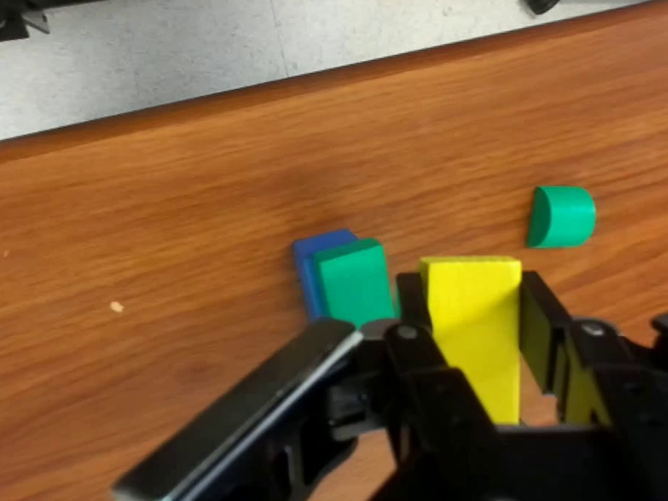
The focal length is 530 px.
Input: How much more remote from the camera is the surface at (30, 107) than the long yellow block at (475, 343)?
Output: The surface at (30, 107) is farther by 75.0 cm.
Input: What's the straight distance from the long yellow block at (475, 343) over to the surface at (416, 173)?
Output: They're about 13.4 cm apart.
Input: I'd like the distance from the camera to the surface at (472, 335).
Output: Its depth is about 15.5 cm.
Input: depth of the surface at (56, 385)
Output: Close to 25.4 cm.
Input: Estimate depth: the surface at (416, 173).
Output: Roughly 27.0 cm from the viewpoint.
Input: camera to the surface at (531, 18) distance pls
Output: Approximately 107.5 cm.
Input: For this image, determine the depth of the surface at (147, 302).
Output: Its depth is about 25.3 cm.
